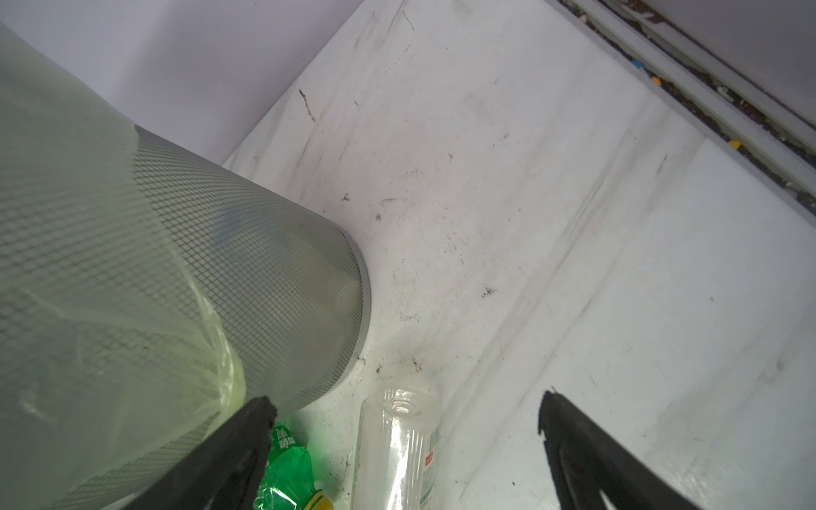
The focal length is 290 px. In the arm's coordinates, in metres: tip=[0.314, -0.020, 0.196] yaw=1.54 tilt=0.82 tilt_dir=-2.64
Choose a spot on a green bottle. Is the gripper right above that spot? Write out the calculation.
Green bottle: at (287, 491)
Going straight down, the gripper lands at: (503, 353)
Gap right in the image ≈ -0.199 m
Gap up in the image ≈ -0.126 m
Image right, in the arm's axes = (cos(yaw), sin(yaw)) = (cos(1.54), sin(1.54)) = (0.031, 1.000)
Image up, in the arm's axes = (-sin(yaw), cos(yaw)) = (-1.000, 0.031)
Move = gap right × image right + gap up × image up = -0.199 × (0.031, 1.000) + (-0.126) × (-1.000, 0.031) = (0.120, -0.203) m
Target = tip + move = (0.314, -0.020) + (0.120, -0.203) = (0.434, -0.223) m
Length of the move = √(0.120² + (-0.203)²) = 0.236 m
Lined up (within 0.02 m)? 0.236 ≥ 0.02, so no
